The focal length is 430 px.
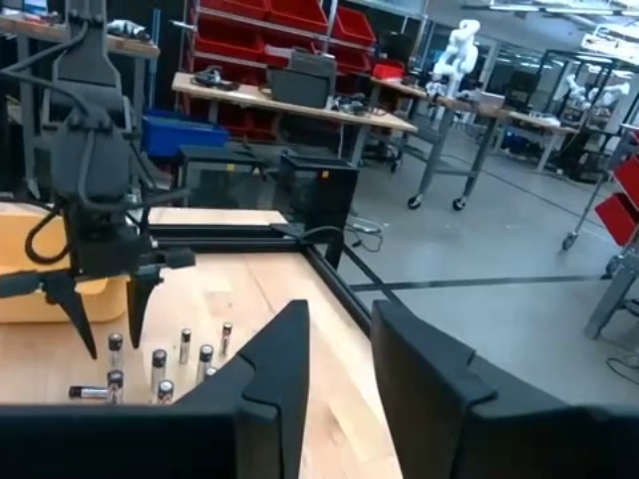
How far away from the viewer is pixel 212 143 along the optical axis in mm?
2697

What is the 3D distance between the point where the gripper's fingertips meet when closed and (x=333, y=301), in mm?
561

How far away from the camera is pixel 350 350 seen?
1.862ft

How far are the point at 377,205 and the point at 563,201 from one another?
2.730 meters

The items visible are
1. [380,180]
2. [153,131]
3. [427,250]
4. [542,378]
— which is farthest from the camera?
[380,180]

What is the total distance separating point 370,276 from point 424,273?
1.342 feet

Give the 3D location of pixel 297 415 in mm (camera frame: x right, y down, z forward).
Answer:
(-4, 33, 79)

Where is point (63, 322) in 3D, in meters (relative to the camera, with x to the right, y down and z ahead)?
(-0.302, 0.098, 0.487)

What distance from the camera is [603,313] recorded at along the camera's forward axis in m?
2.534

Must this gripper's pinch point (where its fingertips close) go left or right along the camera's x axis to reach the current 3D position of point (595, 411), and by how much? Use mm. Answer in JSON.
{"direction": "right", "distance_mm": 19}

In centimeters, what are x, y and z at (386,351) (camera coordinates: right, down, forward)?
(1.4, 2.3, 9.0)

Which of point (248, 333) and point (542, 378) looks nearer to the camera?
point (248, 333)

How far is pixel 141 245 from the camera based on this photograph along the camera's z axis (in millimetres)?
381

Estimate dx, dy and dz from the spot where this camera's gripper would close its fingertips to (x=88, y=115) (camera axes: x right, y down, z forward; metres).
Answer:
(-0.189, -0.118, 0.222)

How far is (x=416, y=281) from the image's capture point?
8.719 feet

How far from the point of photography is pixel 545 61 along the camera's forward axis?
16.574 ft

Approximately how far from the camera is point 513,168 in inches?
236.89

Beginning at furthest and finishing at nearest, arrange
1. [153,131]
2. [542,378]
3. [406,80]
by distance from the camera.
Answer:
[406,80] → [153,131] → [542,378]

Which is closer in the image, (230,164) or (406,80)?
(230,164)

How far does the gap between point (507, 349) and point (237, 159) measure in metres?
1.742

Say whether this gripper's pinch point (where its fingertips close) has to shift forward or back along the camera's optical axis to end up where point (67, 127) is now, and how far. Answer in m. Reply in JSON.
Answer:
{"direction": "forward", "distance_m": 0.212}

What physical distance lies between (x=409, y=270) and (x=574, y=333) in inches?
38.89

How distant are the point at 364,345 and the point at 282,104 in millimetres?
2607

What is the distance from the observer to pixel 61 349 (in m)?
0.451

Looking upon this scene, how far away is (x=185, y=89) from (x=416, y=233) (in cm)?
196.0

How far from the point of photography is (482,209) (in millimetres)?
4350

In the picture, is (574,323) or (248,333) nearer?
(248,333)
